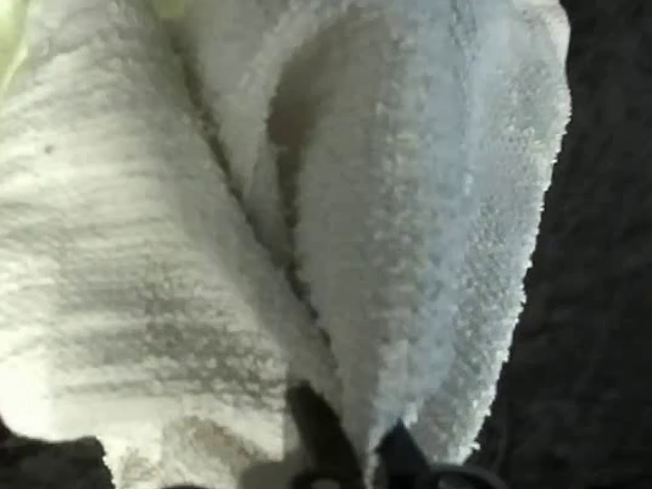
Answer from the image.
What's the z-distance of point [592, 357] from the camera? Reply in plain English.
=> Around 511 mm.
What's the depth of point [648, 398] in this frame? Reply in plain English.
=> Looks like 537 mm.
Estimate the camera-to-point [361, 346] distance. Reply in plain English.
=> It's 146 mm away.
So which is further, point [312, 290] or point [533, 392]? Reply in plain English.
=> Point [533, 392], by depth.
